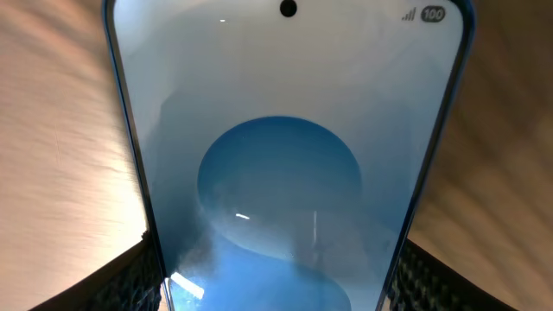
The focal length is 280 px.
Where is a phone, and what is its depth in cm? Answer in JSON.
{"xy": [287, 94], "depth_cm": 6.3}
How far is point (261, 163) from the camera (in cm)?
7.0
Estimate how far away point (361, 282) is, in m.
0.088
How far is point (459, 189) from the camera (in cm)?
9.6
